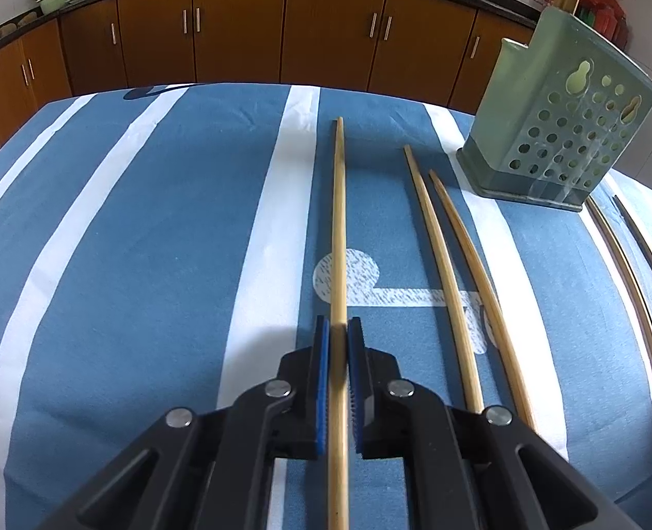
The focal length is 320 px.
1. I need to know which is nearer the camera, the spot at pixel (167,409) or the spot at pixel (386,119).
The spot at pixel (167,409) is nearer.
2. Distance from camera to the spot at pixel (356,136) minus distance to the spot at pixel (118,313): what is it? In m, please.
0.102m more distance.
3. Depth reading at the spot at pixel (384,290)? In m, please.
Maybe 0.146m.
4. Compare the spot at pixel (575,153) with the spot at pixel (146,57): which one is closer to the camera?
It looks like the spot at pixel (575,153) is nearer.
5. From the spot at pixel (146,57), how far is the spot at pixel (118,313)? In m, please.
Somewhere around 1.440m.
